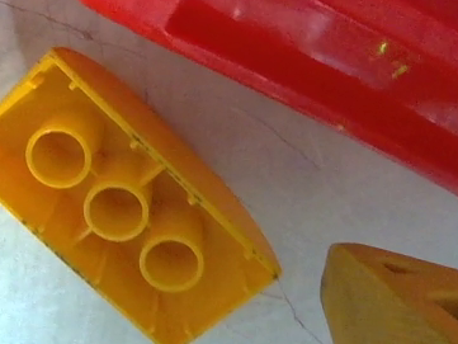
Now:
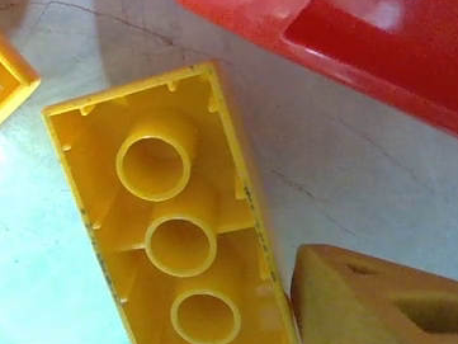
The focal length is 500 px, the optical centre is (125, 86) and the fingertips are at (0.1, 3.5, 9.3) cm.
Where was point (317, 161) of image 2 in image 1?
[222, 145]
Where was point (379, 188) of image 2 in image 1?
[275, 167]
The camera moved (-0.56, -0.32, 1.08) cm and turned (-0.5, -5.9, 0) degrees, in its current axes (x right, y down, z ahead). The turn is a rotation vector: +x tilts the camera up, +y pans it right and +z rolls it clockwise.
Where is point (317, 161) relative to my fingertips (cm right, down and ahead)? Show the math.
Match in image 1: (222, 145)
Lens distortion: small
With the camera's turn undone = (222, 145) rotated by (0.5, 5.9, 0) degrees = (277, 142)
Disparity in x = 277 - 317 = -40 px
Pixels from centre = 277 - 125 = 152 px
Depth = (focal length × move right - pixels from centre × move ahead) / disparity = (500 × (-0.56) - 152 × 1.08) / (-40) = (-280 - 164.16) / (-40) = -444.16 / (-40) = 11.1 cm
Right of the camera = (x - centre x) × depth / focal length = (317 - 125) × 11.1 / 500 = 4.3 cm
Down from the camera = (y - centre y) × depth / focal length = (161 - 86) × 11.1 / 500 = 1.7 cm
Offset = (right, down, depth) - fingertips = (4.3, 1.7, 11.1) - (0.1, 3.5, 9.3) = (4.2, -1.8, 1.8) cm
Would the fingertips close on that exact spot? no
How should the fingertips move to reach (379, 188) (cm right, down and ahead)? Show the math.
Match in image 1: (275, 167)
Lens distortion: small
With the camera's turn undone = (275, 167) rotated by (0.5, 5.9, 0) degrees = (333, 165)
Disparity in x = 333 - 379 = -46 px
Pixels from centre = 333 - 125 = 208 px
Depth = (focal length × move right - pixels from centre × move ahead) / disparity = (500 × (-0.56) - 208 × 1.08) / (-46) = (-280 - 224.64) / (-46) = -504.64 / (-46) = 11.0 cm
Right of the camera = (x - centre x) × depth / focal length = (379 - 125) × 11.0 / 500 = 5.6 cm
Down from the camera = (y - centre y) × depth / focal length = (188 - 86) × 11.0 / 500 = 2.2 cm
Offset = (right, down, depth) - fingertips = (5.6, 2.2, 11.0) - (0.1, 3.5, 9.3) = (5.5, -1.3, 1.7) cm
Would the fingertips close on that exact spot? no
